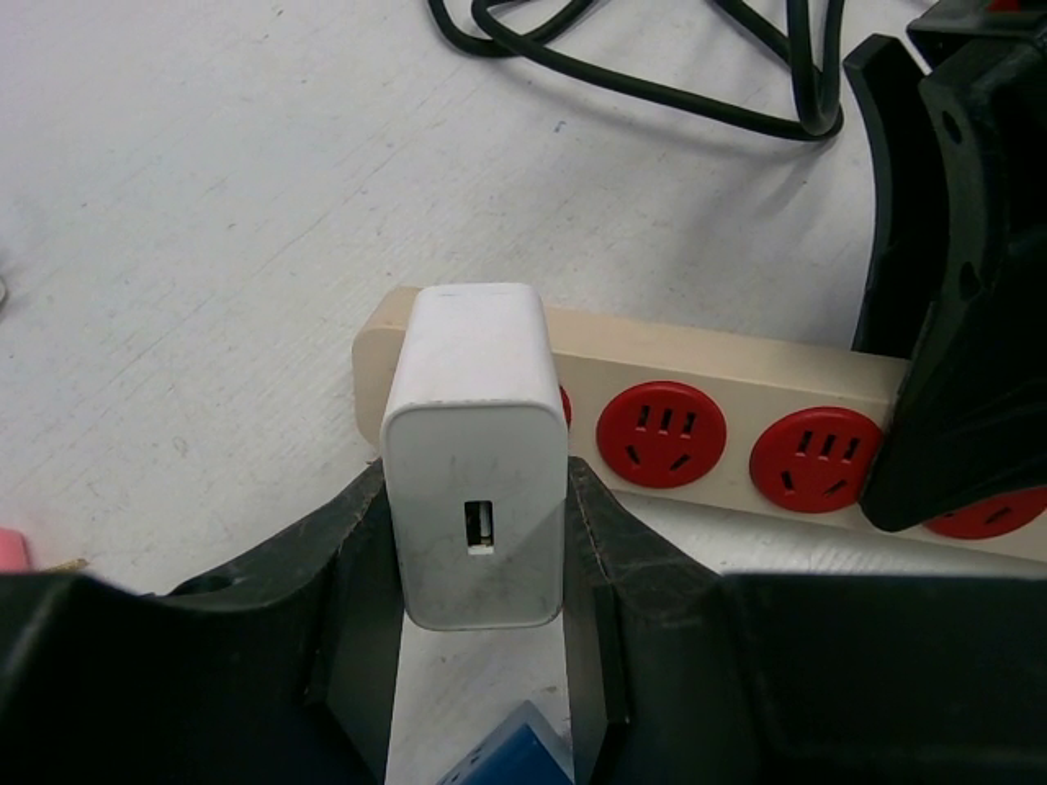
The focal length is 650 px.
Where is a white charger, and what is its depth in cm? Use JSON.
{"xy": [475, 426], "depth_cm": 10.8}
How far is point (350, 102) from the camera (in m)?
0.279
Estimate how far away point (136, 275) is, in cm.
25.3
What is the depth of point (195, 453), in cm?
22.7
